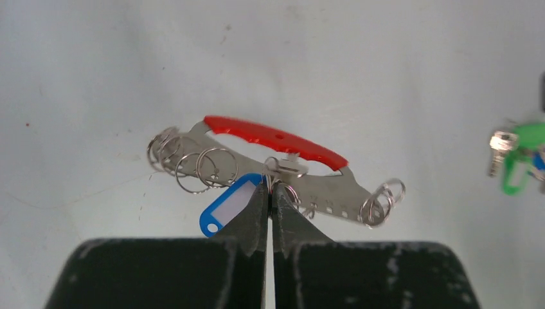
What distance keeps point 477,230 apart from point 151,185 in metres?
0.378

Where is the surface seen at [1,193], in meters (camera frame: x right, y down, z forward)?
(-0.268, 0.038, 0.269)

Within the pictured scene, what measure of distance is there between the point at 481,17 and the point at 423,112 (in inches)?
4.31

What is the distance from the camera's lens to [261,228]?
0.087 metres

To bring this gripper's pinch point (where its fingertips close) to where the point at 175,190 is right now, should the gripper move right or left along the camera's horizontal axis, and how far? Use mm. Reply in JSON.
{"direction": "left", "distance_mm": 101}

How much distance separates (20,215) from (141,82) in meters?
0.184

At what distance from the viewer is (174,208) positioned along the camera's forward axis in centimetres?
28.9

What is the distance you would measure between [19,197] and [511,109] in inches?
20.63

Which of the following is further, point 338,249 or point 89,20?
point 89,20

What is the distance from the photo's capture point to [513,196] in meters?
0.324

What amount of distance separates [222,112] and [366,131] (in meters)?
0.151

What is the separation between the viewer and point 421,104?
0.959 feet

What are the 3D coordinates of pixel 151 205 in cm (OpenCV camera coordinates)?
(-12.7, 5.2, 28.6)

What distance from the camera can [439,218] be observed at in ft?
1.052

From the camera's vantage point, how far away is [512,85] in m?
0.297

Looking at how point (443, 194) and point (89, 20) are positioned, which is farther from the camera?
point (443, 194)

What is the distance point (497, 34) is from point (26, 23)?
0.453m

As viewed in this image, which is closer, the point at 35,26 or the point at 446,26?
the point at 35,26

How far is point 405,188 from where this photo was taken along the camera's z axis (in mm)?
309

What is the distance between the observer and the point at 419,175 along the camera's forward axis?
0.308 metres

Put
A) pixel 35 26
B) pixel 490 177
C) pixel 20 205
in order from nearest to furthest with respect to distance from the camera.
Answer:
1. pixel 35 26
2. pixel 20 205
3. pixel 490 177

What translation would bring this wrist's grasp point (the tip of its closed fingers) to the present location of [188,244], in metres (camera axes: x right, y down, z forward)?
(-0.009, -0.008, -0.115)

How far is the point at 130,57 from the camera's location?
0.843 ft

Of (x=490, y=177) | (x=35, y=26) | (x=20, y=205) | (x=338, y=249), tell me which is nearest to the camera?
(x=338, y=249)

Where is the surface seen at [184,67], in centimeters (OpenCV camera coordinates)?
(-8.6, -8.4, 26.3)

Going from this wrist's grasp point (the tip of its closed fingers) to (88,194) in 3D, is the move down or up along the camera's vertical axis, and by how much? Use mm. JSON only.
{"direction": "down", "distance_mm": 21}

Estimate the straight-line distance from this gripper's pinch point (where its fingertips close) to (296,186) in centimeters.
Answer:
2.2
